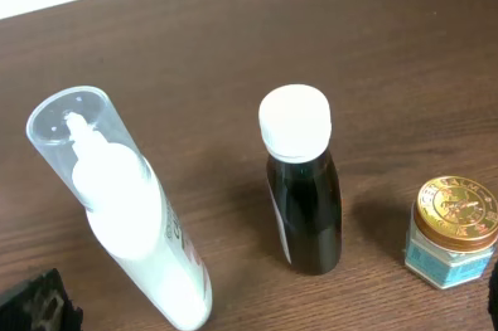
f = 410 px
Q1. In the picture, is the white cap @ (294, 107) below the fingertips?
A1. No

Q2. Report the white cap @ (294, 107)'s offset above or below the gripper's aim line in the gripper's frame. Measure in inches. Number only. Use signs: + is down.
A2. -0.5

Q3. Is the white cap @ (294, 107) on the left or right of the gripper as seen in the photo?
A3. right

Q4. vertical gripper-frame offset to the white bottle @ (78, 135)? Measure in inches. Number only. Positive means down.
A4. -0.6

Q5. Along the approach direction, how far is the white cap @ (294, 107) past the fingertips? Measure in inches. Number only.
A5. 3.6

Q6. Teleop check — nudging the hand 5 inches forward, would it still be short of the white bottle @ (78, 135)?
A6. No

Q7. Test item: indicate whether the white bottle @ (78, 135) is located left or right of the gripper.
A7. left

